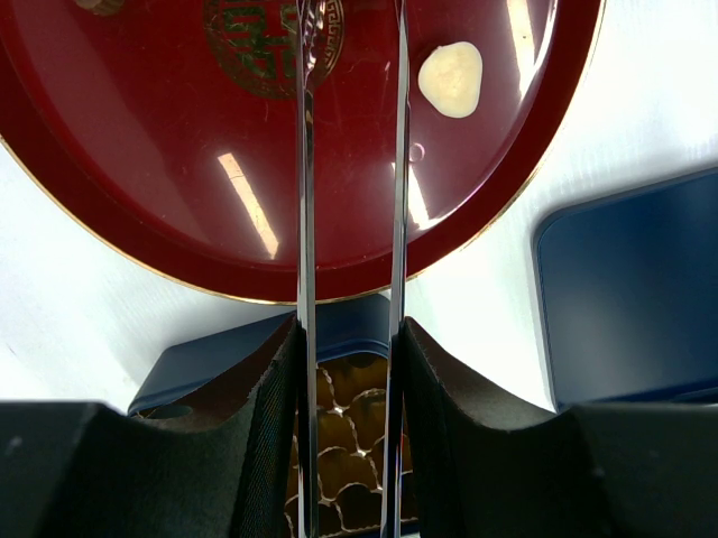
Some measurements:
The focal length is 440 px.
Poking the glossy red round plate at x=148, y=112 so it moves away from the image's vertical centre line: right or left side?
Right
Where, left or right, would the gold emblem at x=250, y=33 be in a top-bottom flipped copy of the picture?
Left
